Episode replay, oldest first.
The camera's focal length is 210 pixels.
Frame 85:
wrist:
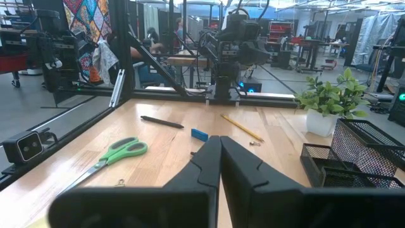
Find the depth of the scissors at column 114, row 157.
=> 40cm
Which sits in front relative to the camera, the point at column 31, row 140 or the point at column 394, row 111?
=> The point at column 31, row 140
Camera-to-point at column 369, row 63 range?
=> 377cm
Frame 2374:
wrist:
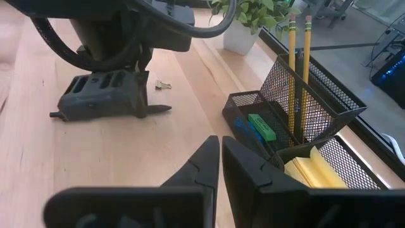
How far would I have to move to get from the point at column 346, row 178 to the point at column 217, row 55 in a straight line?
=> 30cm
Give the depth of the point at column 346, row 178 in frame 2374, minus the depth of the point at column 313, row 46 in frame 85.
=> -388cm
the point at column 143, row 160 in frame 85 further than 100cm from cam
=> No
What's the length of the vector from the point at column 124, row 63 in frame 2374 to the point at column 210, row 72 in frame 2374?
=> 20cm
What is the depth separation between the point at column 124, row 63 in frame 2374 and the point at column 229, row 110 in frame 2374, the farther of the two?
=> 10cm
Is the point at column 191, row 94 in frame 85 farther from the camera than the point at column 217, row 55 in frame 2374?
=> Yes
